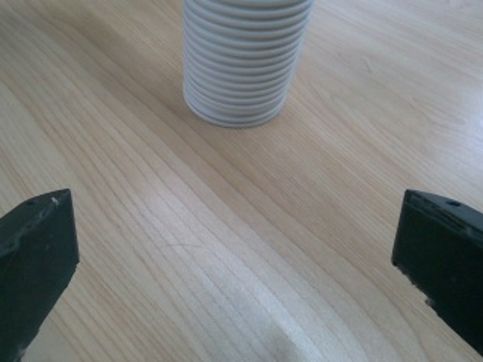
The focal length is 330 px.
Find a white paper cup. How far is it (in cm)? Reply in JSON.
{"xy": [242, 33], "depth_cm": 16.4}
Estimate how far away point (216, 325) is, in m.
0.145
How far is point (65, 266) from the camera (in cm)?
8.1
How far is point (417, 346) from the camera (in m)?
0.143
